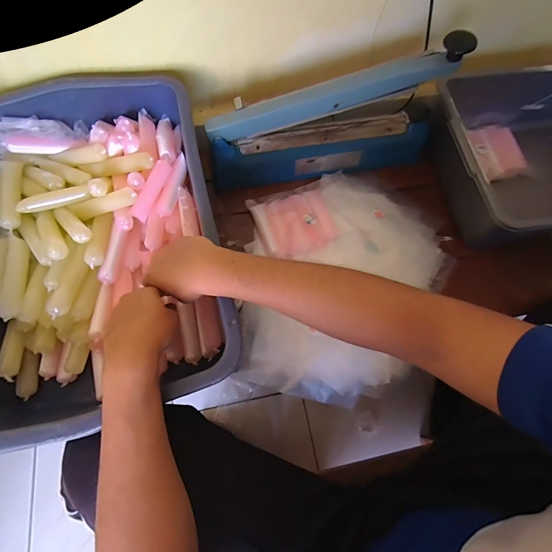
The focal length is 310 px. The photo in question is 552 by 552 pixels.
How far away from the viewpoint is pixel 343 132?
0.555 meters

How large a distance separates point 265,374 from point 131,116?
486 millimetres

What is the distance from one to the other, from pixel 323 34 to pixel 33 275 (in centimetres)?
61.6

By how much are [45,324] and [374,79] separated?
24.97 inches

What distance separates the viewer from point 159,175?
509mm

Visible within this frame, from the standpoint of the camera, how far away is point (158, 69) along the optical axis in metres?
0.522

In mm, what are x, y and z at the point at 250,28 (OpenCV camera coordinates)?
(-41, -403, 509)

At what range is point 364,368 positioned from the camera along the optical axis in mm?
470

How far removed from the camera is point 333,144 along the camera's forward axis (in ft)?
1.828

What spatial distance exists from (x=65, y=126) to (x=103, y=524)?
1.857 ft

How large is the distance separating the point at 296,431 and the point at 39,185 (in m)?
0.701

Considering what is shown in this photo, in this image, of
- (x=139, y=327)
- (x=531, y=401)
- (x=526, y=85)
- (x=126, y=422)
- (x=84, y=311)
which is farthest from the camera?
(x=526, y=85)

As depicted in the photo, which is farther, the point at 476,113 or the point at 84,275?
the point at 476,113

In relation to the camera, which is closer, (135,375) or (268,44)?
(135,375)

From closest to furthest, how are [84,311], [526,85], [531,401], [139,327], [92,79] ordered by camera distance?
[531,401] → [139,327] → [84,311] → [92,79] → [526,85]

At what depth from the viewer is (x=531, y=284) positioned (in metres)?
0.551

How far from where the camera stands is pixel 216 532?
32.9 cm

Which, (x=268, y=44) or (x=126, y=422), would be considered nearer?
(x=126, y=422)

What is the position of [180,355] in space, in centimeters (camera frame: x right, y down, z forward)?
(-14.6, 12.1, 47.5)

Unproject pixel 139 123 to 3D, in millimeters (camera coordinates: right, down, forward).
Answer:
(-232, -259, 533)

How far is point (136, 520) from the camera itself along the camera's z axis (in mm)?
261

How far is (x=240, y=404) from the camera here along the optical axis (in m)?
0.742

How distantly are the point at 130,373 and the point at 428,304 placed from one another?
277 millimetres
